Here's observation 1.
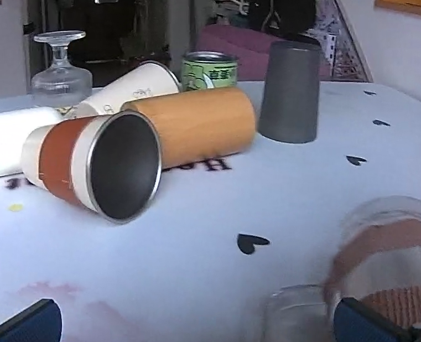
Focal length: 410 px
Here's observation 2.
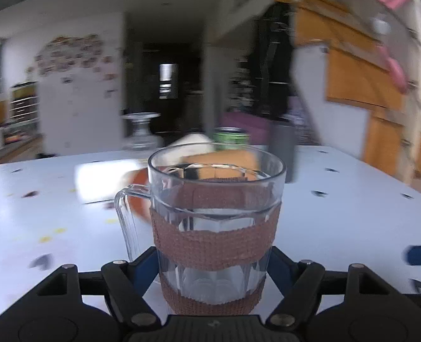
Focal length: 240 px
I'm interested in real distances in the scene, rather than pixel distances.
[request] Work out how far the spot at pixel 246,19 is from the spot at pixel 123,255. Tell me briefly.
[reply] About 170.3 centimeters apart.
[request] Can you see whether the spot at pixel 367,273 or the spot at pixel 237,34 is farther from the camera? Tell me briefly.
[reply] My answer is the spot at pixel 237,34.
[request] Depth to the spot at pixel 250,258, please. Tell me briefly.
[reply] The depth is 10.3 centimeters.
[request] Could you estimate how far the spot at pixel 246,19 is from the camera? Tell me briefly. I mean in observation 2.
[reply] 141.1 centimeters or so.
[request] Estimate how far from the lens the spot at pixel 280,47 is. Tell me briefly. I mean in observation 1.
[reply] Estimated at 45.3 centimeters.
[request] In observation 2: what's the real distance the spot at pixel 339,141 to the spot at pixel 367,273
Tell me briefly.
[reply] About 81.0 centimeters apart.
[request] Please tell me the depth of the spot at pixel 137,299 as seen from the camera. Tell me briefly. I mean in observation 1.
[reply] Somewhere near 23.5 centimeters.
